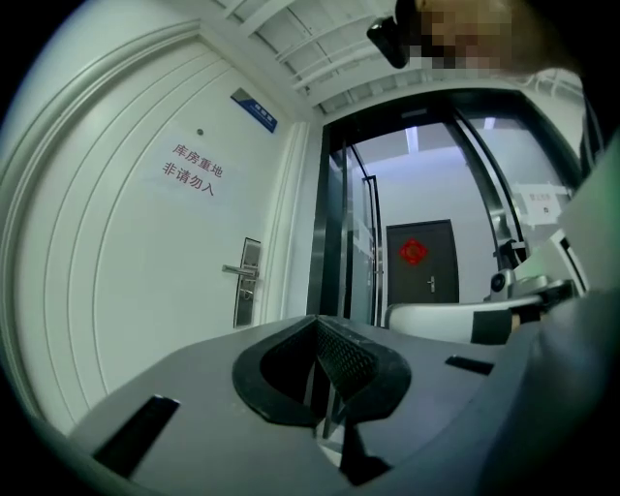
Operator: Between the dark door near [419, 274] and point [210, 192], which is nearer the lens?
Robot: point [210, 192]
Operator: Estimate the distance from the camera to point [277, 145]. (in centimetres)
Robot: 68.3cm
Operator: i need the depth for point [304, 302]
(in centimetres)
Robot: 72.4cm
Operator: Between point [344, 249] and point [442, 258], which is at greater depth?
Robot: point [442, 258]
Operator: Check whether the distance from the camera to point [240, 127] exceeds 90cm. Reply YES or NO.
Robot: NO
Operator: what is distance between the dark door near [419, 274] and point [344, 249]
(in centimetres)
Robot: 269.4cm
Operator: How far does the camera sit from point [331, 188] (centimetres)?
Robot: 91.2cm
Operator: How far apart, point to point, are point [277, 145] and point [210, 192] (centimetres)?
Robot: 47.3cm
